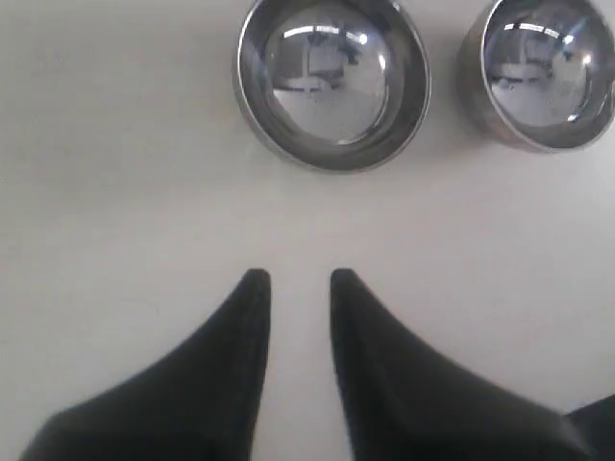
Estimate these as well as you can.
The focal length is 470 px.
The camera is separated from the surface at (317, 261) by 14.6 in.
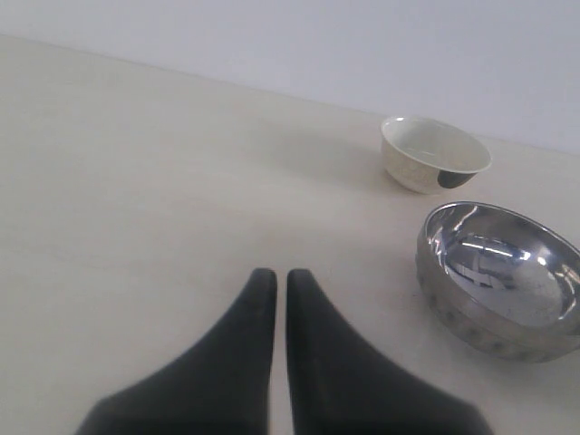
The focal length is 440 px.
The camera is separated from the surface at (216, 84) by 25.6 in.
